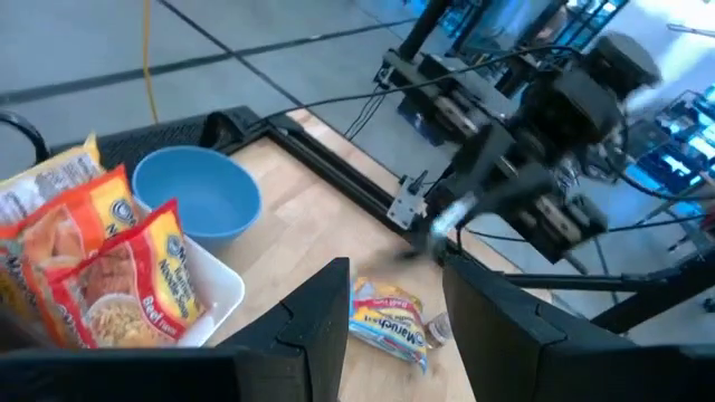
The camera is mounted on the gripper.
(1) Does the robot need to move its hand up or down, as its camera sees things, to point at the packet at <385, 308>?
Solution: down
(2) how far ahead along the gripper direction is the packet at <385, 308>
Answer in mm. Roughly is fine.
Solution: 335
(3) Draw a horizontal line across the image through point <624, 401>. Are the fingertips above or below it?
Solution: above
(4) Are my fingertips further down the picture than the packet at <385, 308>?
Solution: no
